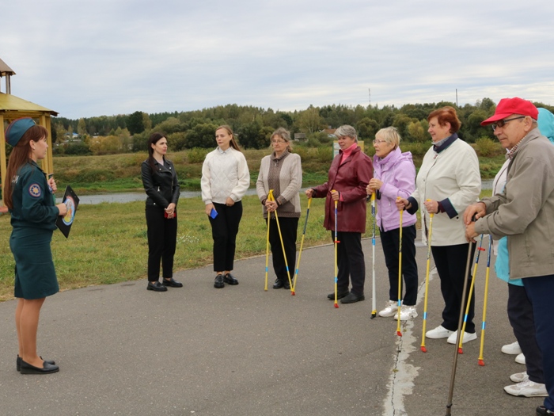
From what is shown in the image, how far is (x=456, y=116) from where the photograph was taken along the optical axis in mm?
5508

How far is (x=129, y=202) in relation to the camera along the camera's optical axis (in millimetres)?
24719

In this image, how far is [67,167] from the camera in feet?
155

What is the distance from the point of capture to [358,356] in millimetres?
5207

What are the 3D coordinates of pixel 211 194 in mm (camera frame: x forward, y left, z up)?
(8023, 828, 171)

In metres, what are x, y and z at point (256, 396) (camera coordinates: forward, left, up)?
(4.43, 0.14, -1.32)

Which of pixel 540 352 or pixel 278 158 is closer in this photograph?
pixel 540 352

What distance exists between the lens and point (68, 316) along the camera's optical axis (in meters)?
6.54

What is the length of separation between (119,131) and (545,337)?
7113 centimetres

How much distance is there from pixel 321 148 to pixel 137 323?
4714cm

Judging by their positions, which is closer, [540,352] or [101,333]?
[540,352]

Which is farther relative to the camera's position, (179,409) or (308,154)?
(308,154)

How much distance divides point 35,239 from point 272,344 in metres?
2.17

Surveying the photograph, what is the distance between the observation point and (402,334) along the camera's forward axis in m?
5.82

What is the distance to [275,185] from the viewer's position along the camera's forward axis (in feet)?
25.8

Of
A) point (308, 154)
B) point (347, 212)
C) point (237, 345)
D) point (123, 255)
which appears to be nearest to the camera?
point (237, 345)

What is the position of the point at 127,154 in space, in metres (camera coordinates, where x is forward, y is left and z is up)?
(52.53, 12.46, 4.41)

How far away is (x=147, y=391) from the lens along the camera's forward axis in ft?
14.9

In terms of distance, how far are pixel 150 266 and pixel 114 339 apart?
6.64ft

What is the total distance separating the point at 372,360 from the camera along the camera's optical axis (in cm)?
511

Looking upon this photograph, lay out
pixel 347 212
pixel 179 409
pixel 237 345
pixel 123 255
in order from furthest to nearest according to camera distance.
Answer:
pixel 123 255, pixel 347 212, pixel 237 345, pixel 179 409

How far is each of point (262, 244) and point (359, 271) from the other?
3.87 metres

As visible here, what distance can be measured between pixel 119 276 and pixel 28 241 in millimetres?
3634
